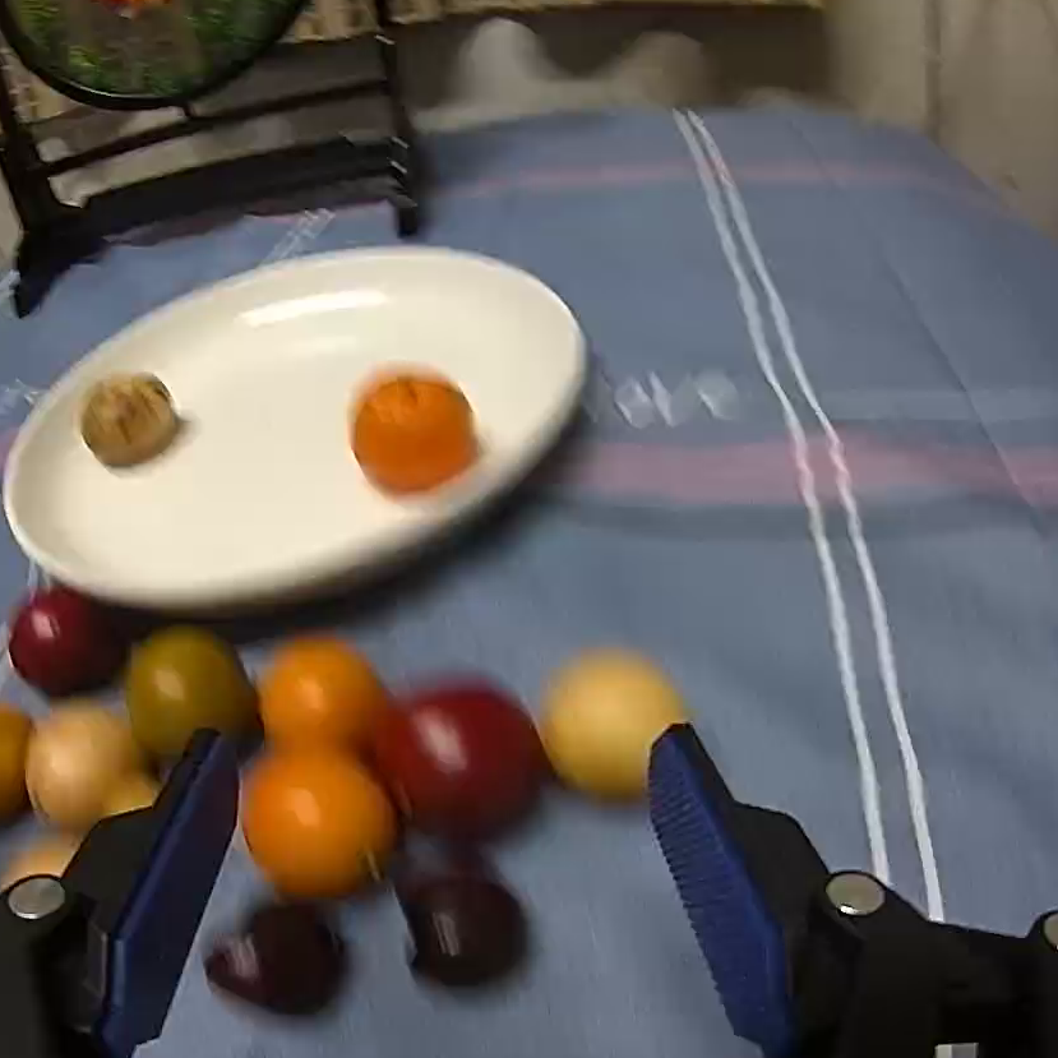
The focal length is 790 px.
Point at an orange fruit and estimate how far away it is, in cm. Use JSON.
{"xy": [411, 430], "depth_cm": 27.4}
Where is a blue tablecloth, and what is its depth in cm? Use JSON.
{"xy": [1034, 705], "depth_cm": 18.1}
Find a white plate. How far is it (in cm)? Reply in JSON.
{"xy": [536, 322], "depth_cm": 34.0}
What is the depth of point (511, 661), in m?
0.235
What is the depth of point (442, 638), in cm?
24.6
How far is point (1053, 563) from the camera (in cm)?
20.8
